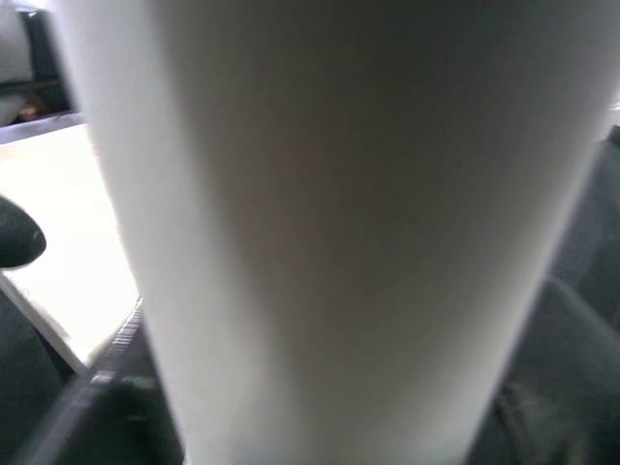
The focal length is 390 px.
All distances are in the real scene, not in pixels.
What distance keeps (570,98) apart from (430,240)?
20 mm

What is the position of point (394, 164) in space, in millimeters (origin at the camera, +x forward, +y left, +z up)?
(42, -9, 7)

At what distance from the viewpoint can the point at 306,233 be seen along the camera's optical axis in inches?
1.88

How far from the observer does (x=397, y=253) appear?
4.7cm

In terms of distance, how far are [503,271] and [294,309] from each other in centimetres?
2.7

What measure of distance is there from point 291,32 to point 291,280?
2.9 centimetres

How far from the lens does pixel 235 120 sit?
0.145 ft

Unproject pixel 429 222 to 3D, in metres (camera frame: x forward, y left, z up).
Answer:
(0.045, -0.014, 0.000)

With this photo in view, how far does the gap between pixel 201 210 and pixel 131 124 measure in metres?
0.014

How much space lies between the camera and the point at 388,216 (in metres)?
0.045

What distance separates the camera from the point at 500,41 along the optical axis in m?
0.036

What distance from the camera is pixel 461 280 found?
0.161 feet

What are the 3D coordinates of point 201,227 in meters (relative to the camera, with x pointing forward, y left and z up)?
(0.052, 0.014, 0.000)

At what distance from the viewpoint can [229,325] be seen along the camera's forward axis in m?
0.058

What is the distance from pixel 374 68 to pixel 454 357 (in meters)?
0.040

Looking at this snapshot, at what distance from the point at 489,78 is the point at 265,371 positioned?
49 mm

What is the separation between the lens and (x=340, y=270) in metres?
0.049

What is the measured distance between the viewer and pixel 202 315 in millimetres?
59
